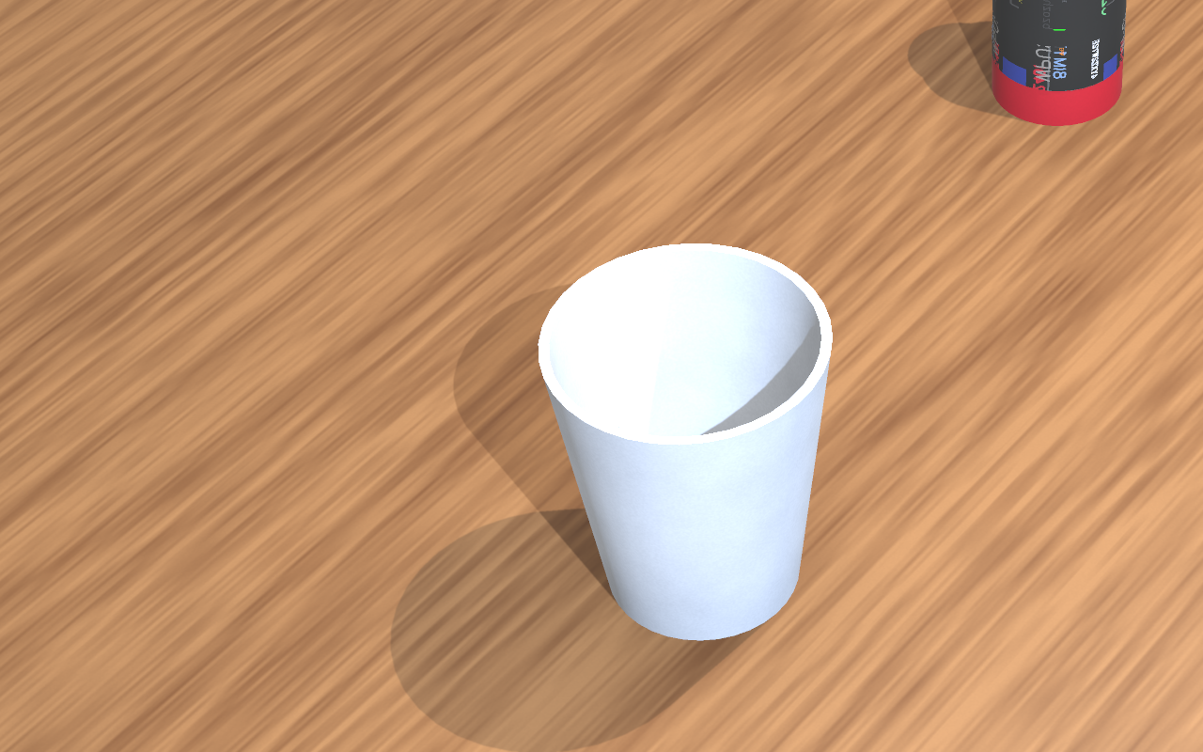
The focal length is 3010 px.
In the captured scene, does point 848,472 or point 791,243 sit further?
point 791,243

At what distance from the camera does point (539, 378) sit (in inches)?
37.56

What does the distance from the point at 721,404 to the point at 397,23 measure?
276 mm

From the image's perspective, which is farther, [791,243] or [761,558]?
[791,243]

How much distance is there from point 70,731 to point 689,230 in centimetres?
27.2

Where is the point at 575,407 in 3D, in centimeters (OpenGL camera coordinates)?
(-0.7, -0.8, -81.0)

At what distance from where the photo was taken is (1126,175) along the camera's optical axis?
1.00m

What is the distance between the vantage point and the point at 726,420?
34.88 inches

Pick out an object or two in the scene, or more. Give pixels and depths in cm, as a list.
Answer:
- cup (692, 373): 87.8 cm

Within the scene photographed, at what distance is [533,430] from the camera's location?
93.7 centimetres

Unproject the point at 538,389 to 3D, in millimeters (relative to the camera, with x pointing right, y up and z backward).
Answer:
(-20, -4, -950)

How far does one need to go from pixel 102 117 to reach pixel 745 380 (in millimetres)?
308

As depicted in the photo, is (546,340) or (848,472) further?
(848,472)

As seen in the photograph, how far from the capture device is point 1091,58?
1.01m

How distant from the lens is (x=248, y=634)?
88.4cm

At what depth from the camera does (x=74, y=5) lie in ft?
3.68

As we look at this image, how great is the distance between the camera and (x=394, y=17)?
1.10 meters

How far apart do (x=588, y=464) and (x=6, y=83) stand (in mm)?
363
